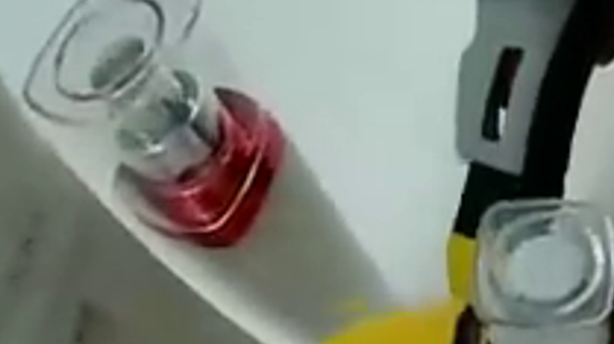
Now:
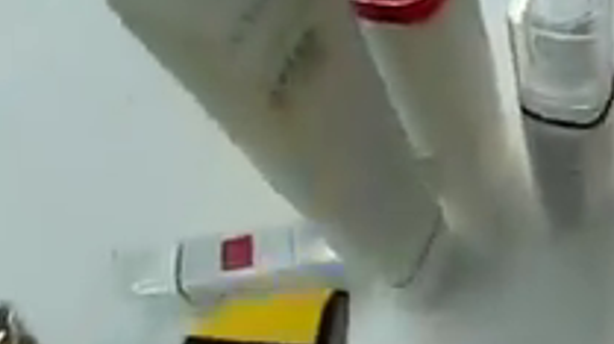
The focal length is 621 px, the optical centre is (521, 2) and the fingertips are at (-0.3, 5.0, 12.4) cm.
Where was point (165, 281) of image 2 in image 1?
out of view
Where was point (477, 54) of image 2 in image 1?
[334, 245]
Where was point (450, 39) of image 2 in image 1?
[292, 240]
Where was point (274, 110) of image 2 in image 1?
out of view
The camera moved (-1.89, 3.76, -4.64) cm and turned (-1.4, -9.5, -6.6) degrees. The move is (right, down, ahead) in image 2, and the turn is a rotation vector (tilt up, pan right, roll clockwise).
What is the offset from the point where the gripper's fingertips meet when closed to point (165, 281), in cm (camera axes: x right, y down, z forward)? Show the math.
Same point in image 1: out of view, so can't triangulate
Depth by eye: about 21.6 cm
Right of the camera: about -15.4 cm
Down from the camera: about 12.0 cm
Offset = (right, down, depth) - fingertips = (-15.4, 12.0, 21.6) - (-0.3, 5.0, 12.4) = (-15.1, 7.0, 9.2) cm
Between the fingers? no
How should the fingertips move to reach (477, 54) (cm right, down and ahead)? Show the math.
Same point in image 1: (334, 245)
Lens distortion: too large to triangulate
Depth by eye: about 21.1 cm
Right of the camera = (x - centre x) * depth / focal length = (477 - 521) * 21.1 / 621 = -1.5 cm
Down from the camera = (y - centre y) * depth / focal length = (54 - 2) * 21.1 / 621 = 1.8 cm
Offset = (right, down, depth) - fingertips = (-1.5, 1.8, 21.1) - (-0.3, 5.0, 12.4) = (-1.2, -3.2, 8.7) cm
Between the fingers? no
